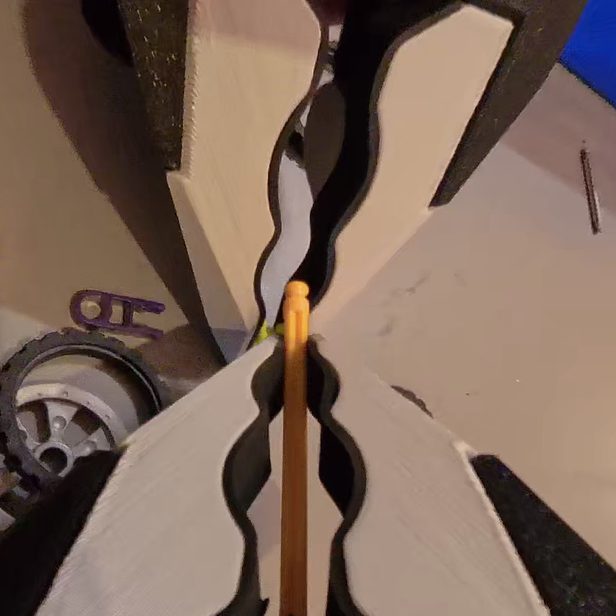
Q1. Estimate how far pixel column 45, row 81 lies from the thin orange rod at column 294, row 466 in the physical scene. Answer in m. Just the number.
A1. 0.12

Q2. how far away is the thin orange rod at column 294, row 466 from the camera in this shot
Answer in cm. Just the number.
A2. 12

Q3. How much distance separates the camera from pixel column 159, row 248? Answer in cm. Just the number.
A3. 17

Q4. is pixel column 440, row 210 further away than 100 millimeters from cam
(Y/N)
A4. Y.

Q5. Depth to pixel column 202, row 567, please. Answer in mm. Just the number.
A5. 71

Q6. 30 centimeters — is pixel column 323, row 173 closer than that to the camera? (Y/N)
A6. Y.

